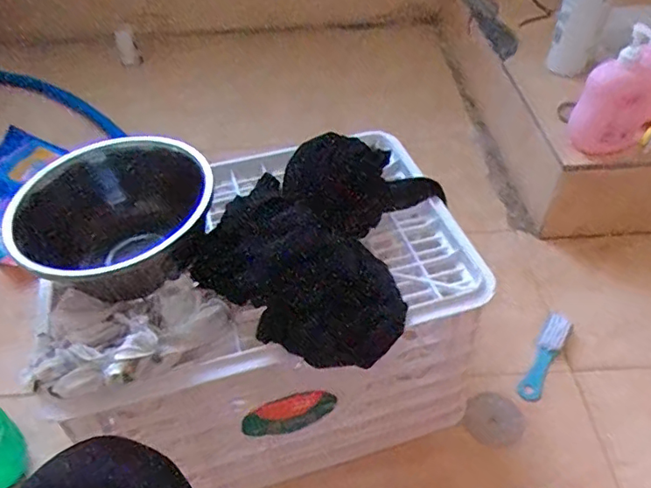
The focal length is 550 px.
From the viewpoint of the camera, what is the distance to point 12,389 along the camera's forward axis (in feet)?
2.61

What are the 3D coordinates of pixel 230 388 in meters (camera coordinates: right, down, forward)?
(-0.095, 0.145, 0.547)

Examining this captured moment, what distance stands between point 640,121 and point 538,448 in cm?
56.4

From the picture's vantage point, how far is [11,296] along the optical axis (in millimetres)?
964

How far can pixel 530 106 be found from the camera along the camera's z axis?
1054mm

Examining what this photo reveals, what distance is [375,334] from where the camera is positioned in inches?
21.36

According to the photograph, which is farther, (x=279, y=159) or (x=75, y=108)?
(x=75, y=108)

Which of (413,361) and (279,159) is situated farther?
(279,159)

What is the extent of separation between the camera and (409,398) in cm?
67.9

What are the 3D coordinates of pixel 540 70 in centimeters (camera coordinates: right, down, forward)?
(43.0, -34.8, 109.7)

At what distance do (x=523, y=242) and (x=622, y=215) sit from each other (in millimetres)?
190

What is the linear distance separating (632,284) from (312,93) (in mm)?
768

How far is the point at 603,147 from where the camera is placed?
90.4 cm

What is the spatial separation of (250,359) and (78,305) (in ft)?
0.56

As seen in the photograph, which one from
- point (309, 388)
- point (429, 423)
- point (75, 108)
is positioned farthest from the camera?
point (75, 108)

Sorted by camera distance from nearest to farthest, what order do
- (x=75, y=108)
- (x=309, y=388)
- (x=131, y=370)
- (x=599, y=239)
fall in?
(x=131, y=370)
(x=309, y=388)
(x=599, y=239)
(x=75, y=108)

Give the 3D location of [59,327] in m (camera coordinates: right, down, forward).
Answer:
(-0.249, 0.078, 0.514)

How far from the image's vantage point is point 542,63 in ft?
3.60

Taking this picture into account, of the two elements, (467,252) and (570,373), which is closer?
(467,252)

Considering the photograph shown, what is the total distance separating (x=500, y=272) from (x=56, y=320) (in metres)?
0.69

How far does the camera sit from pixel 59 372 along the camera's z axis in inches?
19.38

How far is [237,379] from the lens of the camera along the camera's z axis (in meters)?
0.54

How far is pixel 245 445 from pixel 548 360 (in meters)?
0.46
